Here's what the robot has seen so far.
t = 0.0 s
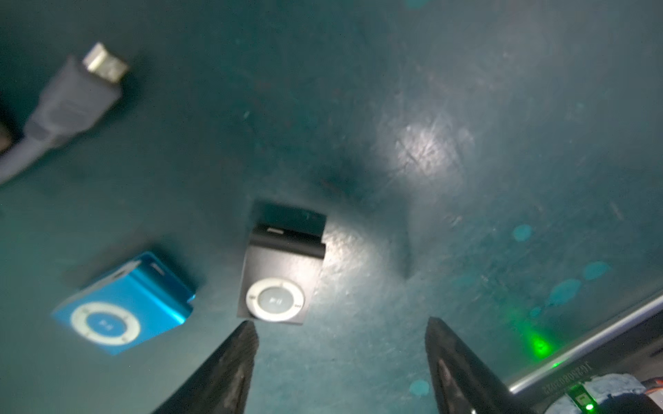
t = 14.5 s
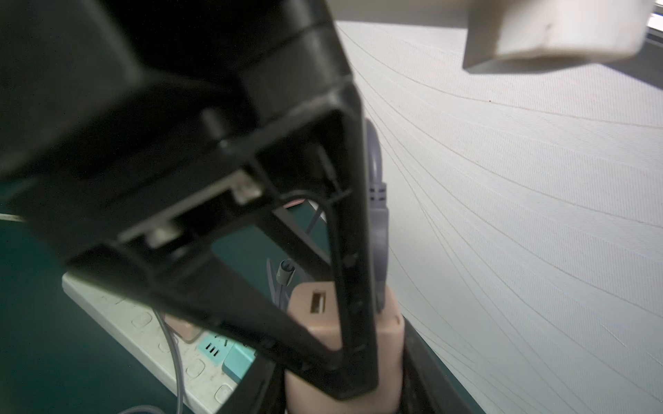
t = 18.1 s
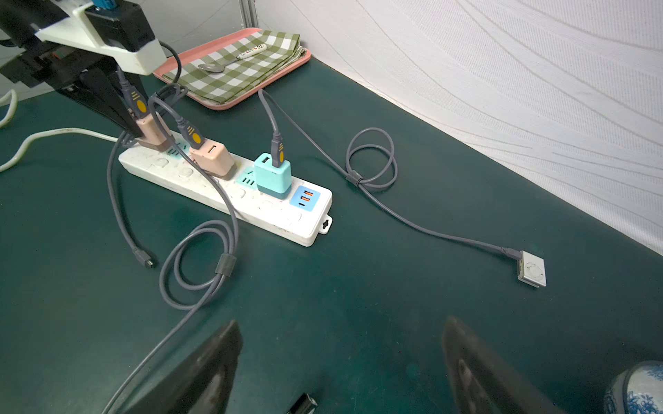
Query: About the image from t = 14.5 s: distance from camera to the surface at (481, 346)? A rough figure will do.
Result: 477 millimeters
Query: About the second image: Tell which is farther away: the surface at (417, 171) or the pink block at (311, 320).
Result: the surface at (417, 171)
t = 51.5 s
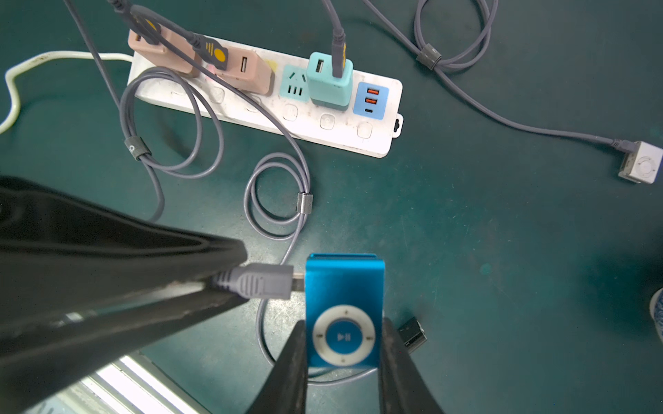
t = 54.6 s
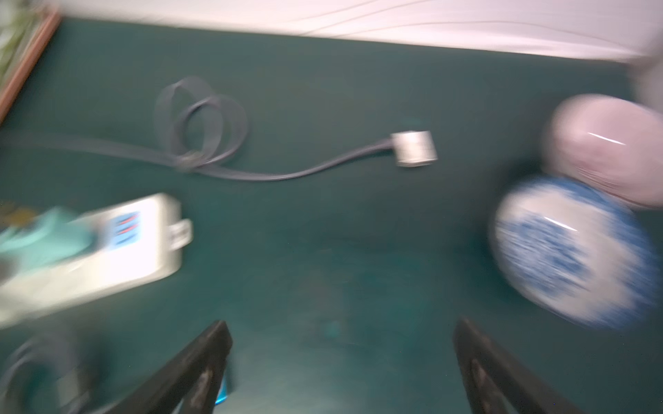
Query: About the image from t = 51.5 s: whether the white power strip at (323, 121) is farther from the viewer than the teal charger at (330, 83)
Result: yes
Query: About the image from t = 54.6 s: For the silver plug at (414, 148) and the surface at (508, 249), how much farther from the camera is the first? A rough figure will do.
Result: 76 millimeters
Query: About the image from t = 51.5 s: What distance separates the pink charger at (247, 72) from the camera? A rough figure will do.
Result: 216 millimeters
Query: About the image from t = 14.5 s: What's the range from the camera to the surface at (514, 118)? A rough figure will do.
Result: 414 millimeters
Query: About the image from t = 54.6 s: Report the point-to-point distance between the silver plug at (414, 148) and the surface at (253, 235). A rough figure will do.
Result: 221 millimeters
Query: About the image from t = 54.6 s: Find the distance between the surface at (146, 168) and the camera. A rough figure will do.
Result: 300 millimeters
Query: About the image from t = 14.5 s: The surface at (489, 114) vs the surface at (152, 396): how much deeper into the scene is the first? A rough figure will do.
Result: 179 millimeters
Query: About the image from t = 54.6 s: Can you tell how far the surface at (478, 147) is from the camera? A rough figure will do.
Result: 305 millimeters
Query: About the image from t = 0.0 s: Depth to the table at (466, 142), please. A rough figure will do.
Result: 86 millimeters
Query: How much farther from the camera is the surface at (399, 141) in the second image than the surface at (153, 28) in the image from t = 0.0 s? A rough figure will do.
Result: 475 millimeters
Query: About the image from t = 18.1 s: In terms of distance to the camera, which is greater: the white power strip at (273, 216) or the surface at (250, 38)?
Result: the surface at (250, 38)
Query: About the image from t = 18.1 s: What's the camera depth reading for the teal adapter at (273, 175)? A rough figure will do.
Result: 294 millimeters
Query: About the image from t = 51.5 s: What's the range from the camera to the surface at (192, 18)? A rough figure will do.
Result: 295 millimeters
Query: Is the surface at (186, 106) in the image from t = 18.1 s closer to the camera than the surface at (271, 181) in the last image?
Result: no
